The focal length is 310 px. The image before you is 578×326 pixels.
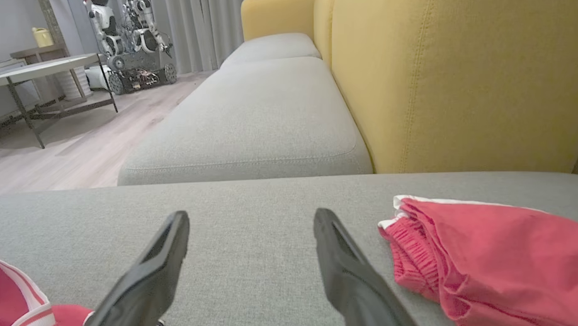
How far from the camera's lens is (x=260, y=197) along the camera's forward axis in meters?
0.412

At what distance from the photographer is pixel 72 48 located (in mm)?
3318

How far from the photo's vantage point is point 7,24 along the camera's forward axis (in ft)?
8.139

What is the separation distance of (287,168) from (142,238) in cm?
33.5

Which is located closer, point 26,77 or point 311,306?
point 311,306

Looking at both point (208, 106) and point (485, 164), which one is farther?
point (208, 106)

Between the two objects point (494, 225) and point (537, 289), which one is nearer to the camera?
point (537, 289)

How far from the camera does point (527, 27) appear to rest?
46.3cm

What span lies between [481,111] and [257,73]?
2.890ft

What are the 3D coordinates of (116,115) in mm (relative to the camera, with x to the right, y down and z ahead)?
(-1354, -378, 2323)

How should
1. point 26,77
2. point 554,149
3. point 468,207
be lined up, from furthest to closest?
1. point 26,77
2. point 554,149
3. point 468,207

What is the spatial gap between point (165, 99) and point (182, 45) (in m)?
1.300

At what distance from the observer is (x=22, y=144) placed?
1.924 metres

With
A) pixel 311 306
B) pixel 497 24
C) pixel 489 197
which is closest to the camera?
pixel 311 306

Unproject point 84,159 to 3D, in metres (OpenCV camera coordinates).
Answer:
(-1.127, -0.024, 1.584)

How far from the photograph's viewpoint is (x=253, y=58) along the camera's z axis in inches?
69.82

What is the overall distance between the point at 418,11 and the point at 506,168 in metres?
0.288

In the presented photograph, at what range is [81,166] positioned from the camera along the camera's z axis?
1507 mm

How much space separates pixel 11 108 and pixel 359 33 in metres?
2.688

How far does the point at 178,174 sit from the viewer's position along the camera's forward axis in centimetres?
62.7

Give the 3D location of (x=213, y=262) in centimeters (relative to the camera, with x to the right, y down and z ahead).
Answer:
(-7.5, 9.9, 29.6)

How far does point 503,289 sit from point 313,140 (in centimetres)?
48.1

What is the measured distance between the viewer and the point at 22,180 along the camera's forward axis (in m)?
1.405
